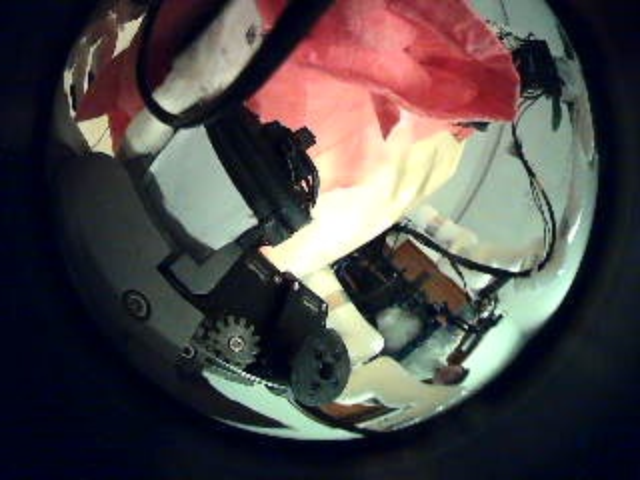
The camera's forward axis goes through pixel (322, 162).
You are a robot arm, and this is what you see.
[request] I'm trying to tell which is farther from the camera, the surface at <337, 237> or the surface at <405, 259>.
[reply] surface at <405, 259>
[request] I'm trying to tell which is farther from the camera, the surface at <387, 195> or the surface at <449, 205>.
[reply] surface at <449, 205>
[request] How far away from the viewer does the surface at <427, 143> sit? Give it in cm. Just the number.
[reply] 33.5
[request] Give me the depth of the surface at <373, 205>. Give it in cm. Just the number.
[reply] 33.0
